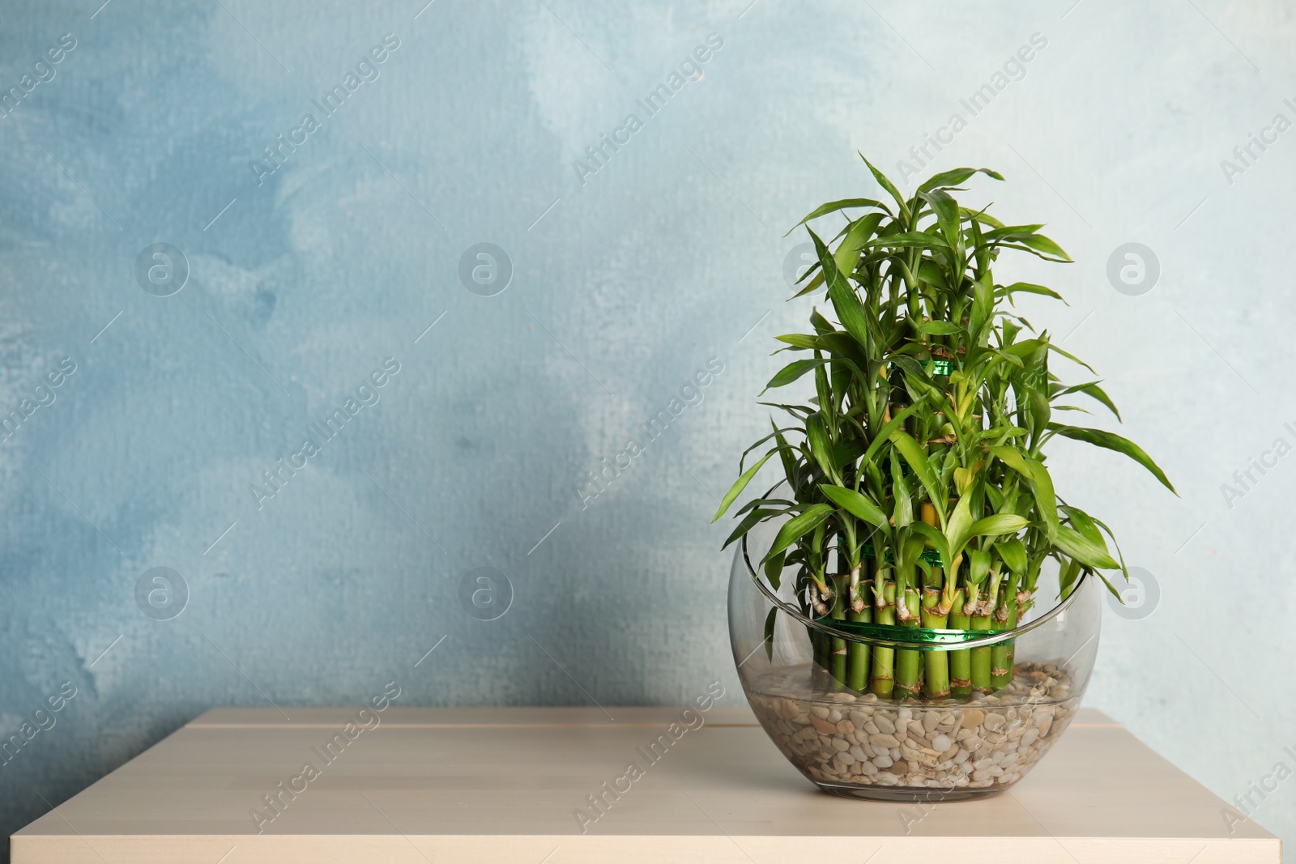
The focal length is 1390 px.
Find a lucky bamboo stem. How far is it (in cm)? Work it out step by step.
Position in the image: (880, 652)
Edges: (880, 697), (888, 582)
Span in pixels = √((888 − 880)² + (697 − 582)²) = 115 px
Physical span ≈ 6.9 cm
Distance from the camera = focal length × physical span / span in pixels = 1390 × 6.9 / 115 = 83.4 cm
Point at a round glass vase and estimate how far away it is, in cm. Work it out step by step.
Position in the image: (905, 721)
Edges: (739, 673), (1079, 706)
Span in pixels = √((1079 − 739)² + (706 − 673)²) = 342 px
Physical span ≈ 20.9 cm
Distance from the camera = focal length × physical span / span in pixels = 1390 × 20.9 / 342 = 84.9 cm
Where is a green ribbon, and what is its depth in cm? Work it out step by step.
Position in the image: (904, 634)
Edges: (816, 621), (1010, 631)
Span in pixels = √((1010 − 816)² + (631 − 621)²) = 194 px
Physical span ≈ 11.6 cm
Distance from the camera = focal length × physical span / span in pixels = 1390 × 11.6 / 194 = 83.1 cm
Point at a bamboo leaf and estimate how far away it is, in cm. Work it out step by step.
Position in the image: (1114, 446)
Edges: (1050, 423), (1177, 492)
Span in pixels = √((1177 − 1050)² + (492 − 423)²) = 145 px
Physical span ≈ 8.8 cm
Distance from the camera = focal length × physical span / span in pixels = 1390 × 8.8 / 145 = 84.4 cm
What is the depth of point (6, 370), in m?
1.147
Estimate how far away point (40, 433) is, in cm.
114.9
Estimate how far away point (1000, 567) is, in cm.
84.3
